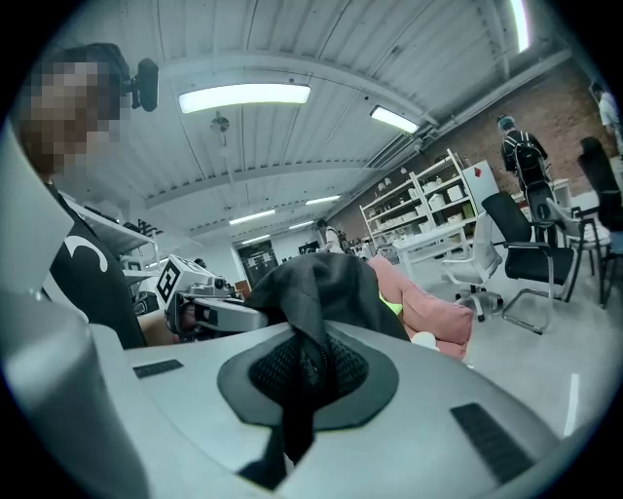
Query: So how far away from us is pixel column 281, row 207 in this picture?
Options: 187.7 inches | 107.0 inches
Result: 187.7 inches
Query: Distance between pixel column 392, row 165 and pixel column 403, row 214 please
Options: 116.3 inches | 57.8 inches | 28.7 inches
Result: 57.8 inches
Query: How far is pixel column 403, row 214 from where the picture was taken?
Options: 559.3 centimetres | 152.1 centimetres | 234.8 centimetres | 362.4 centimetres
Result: 362.4 centimetres
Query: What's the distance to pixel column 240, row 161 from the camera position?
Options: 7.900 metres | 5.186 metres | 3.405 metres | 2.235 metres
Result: 2.235 metres
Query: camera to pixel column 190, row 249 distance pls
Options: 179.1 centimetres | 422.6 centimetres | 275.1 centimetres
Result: 422.6 centimetres
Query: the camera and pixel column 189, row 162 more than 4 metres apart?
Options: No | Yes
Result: No
